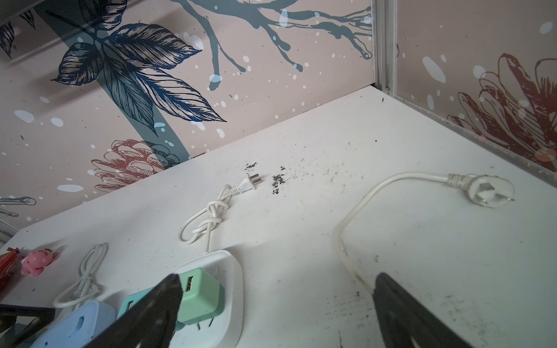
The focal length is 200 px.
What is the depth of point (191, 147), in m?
0.57
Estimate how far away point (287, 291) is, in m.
0.22
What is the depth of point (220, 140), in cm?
56.7
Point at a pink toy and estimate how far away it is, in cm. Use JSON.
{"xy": [47, 255], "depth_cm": 40.3}
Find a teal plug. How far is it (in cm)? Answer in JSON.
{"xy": [202, 305], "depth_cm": 17.7}
